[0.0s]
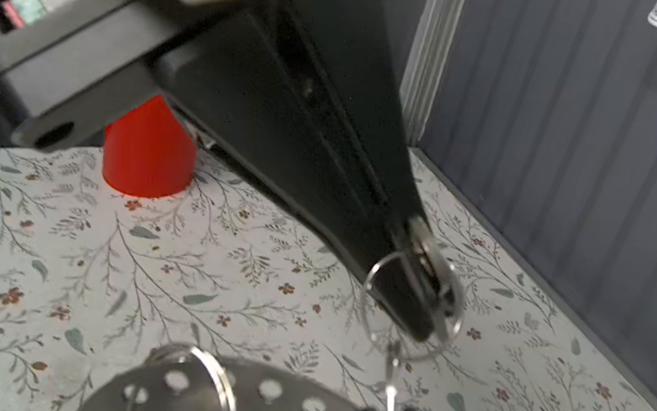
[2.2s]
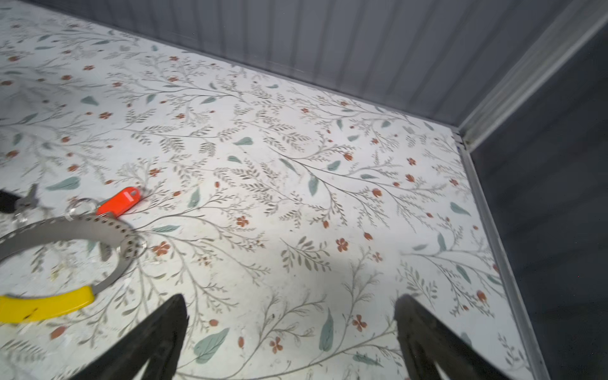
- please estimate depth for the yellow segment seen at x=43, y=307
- 19.1 centimeters
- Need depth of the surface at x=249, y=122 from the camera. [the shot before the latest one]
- 10.5 centimeters
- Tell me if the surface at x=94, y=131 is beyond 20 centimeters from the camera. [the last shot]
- Yes
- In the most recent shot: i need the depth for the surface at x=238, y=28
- 46.4 centimeters
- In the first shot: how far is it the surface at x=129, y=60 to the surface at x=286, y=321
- 50.1 centimeters
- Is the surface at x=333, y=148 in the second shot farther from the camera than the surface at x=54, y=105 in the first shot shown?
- Yes
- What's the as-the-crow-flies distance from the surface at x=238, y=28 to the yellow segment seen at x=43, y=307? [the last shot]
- 51.5 centimeters
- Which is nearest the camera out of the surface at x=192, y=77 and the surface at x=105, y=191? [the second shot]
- The surface at x=105, y=191
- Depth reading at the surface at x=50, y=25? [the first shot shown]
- 9.7 centimeters
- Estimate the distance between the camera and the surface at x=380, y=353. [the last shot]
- 21.0 centimeters
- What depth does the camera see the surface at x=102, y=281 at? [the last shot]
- 20.8 centimeters
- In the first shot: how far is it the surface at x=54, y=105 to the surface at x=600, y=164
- 69.6 centimeters
